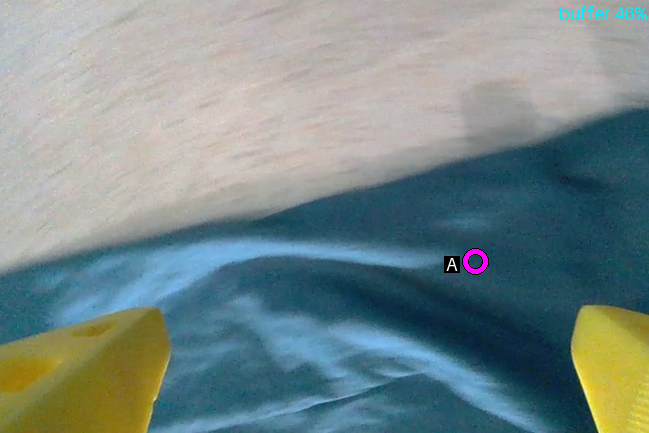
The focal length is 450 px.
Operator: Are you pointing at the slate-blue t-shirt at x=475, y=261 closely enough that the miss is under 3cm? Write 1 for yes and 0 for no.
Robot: 0
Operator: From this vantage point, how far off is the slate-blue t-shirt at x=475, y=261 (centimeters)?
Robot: 19.0cm
